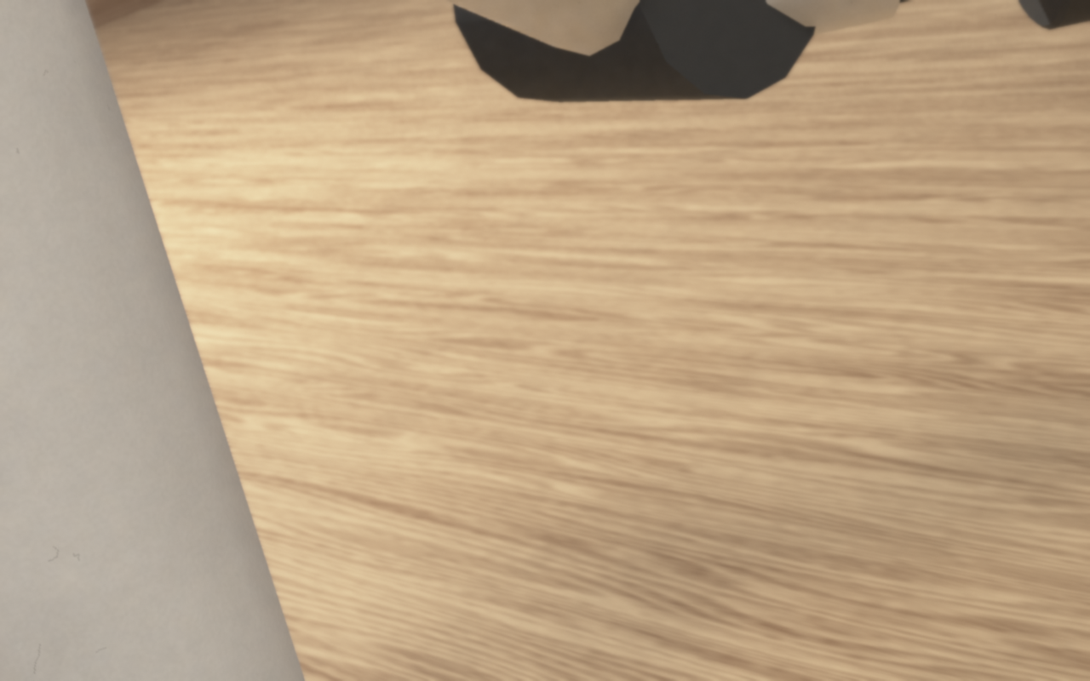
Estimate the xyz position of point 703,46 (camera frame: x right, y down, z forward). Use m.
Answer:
(0.043, -0.079, 0.488)

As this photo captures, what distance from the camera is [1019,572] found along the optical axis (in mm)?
709

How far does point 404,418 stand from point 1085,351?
385 millimetres

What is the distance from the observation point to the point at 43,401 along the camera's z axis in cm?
24.9

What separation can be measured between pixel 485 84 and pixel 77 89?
1621mm

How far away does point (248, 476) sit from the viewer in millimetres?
1035

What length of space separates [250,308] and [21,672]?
1101mm

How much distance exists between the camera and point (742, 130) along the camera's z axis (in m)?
1.418

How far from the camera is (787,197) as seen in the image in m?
1.231

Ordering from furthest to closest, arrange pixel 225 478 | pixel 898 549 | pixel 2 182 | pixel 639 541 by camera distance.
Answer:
pixel 639 541 > pixel 898 549 > pixel 225 478 > pixel 2 182

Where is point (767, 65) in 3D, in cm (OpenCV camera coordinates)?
(6.2, -7.6, 50.5)

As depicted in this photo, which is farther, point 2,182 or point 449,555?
point 449,555

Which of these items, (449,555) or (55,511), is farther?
(449,555)

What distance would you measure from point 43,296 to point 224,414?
91.0 cm

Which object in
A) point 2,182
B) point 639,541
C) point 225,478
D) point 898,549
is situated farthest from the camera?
point 639,541

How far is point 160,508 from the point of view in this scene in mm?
261

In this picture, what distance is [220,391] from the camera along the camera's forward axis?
3.903 feet

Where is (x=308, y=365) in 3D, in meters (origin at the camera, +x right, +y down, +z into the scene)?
(-0.154, 0.016, 1.187)

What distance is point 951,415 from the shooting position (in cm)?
85.3

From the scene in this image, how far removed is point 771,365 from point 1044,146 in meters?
0.320

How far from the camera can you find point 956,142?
48.69 inches

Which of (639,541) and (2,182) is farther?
(639,541)

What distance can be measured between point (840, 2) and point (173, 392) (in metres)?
0.296
